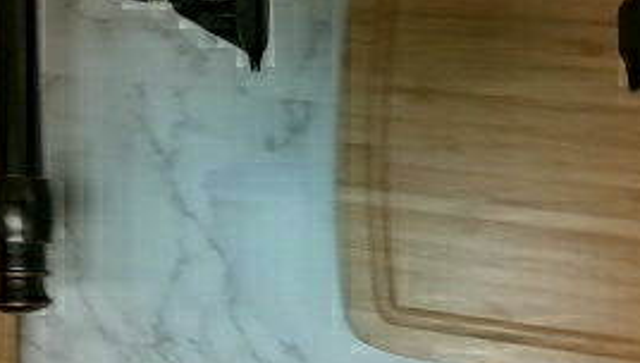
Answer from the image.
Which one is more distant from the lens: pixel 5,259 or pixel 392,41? pixel 392,41
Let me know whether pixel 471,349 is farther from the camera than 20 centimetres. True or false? true
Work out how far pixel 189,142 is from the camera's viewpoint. 39.3 centimetres
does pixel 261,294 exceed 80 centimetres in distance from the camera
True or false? false
